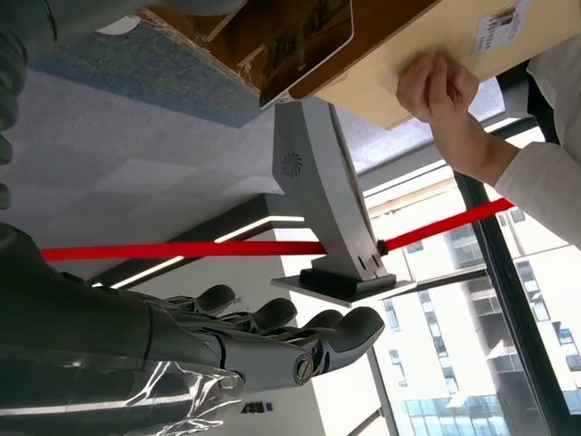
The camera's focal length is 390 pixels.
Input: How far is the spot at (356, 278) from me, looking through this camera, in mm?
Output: 1284
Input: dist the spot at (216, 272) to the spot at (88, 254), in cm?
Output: 310.8
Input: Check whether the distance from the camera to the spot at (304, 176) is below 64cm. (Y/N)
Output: N.
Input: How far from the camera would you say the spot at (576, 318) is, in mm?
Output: 3135
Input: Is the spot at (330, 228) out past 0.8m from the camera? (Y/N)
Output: Y.
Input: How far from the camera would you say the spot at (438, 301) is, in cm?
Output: 380.8
